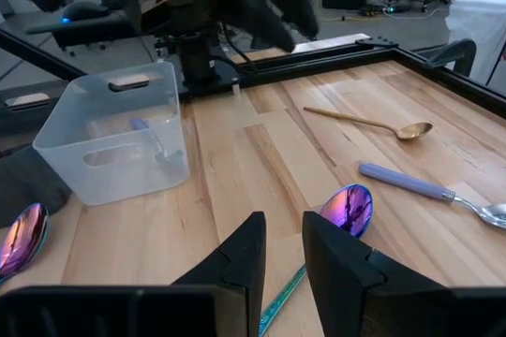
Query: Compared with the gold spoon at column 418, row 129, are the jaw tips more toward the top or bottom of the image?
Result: Bottom.
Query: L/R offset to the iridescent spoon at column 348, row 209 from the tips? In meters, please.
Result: 0.064 m to the right.
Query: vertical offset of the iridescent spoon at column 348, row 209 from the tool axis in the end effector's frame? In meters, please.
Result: 0.066 m down.
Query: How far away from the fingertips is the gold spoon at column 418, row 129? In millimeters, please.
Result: About 337 mm.
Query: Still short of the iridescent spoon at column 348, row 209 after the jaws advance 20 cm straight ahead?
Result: No.
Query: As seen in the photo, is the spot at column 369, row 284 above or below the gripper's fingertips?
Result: Below.
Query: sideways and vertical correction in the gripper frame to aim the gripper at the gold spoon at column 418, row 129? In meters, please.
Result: 0.188 m to the right and 0.030 m down.
